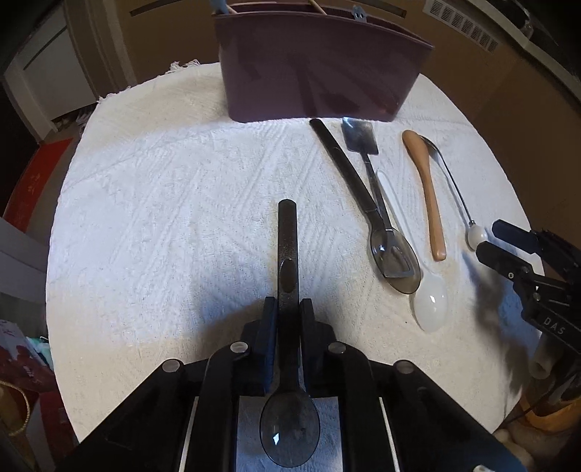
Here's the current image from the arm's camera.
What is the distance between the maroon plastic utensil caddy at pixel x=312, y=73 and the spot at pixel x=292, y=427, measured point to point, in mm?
Around 225 mm.
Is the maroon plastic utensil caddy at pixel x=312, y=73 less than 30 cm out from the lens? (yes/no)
Yes.
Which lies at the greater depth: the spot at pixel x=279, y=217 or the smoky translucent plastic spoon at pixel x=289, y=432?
The spot at pixel x=279, y=217.
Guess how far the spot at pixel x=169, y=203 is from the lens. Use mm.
Around 145 mm.
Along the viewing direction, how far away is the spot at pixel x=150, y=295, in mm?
Around 122 mm.
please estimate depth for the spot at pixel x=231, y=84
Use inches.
Around 5.5 in.
